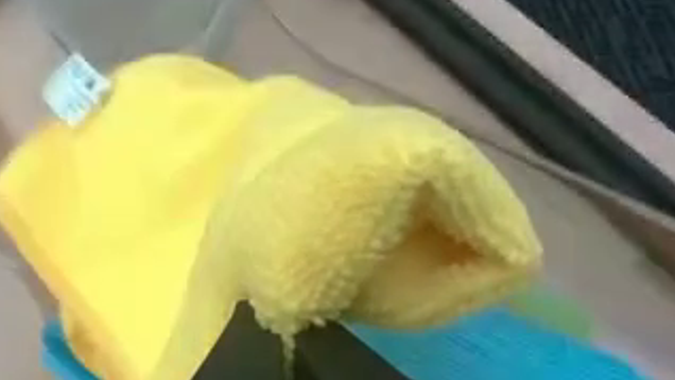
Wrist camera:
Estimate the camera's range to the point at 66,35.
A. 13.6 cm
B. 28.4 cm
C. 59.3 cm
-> B
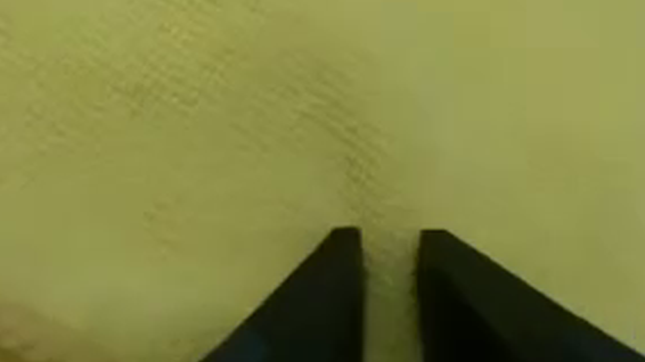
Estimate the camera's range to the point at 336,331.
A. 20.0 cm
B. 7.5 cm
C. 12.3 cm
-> B
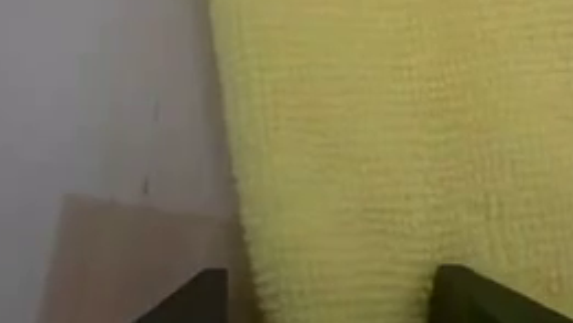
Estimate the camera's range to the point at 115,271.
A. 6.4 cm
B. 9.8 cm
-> B
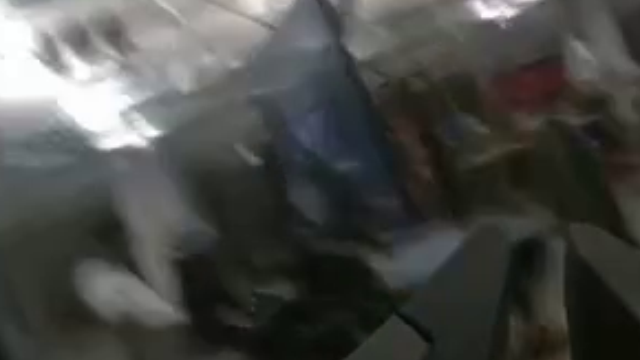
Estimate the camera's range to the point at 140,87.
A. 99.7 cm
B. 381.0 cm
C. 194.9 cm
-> B
